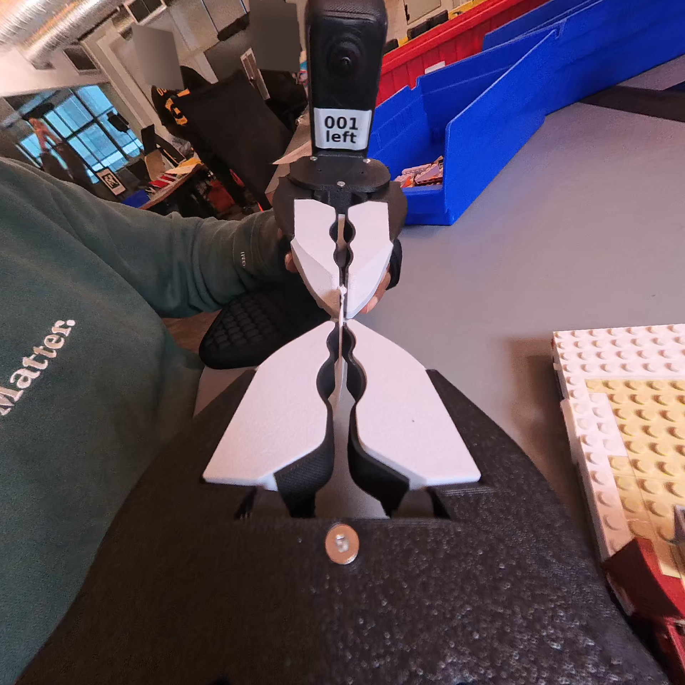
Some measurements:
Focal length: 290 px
<question>In this image, is the spot at (24, 255) over 4 inches away from the camera?</question>
<answer>Yes.</answer>
<question>In this image, is the spot at (172, 6) over 430 inches away from the camera?</question>
<answer>No.</answer>
<question>In this image, is the spot at (551, 295) over 20 inches away from the camera?</question>
<answer>No.</answer>
<question>In this image, is the spot at (596, 363) over 3.9 inches away from the camera?</question>
<answer>Yes.</answer>
<question>In this image, is the spot at (601, 335) over 10 inches away from the camera?</question>
<answer>No.</answer>
<question>In this image, is the spot at (495, 58) over 7 inches away from the camera?</question>
<answer>Yes.</answer>
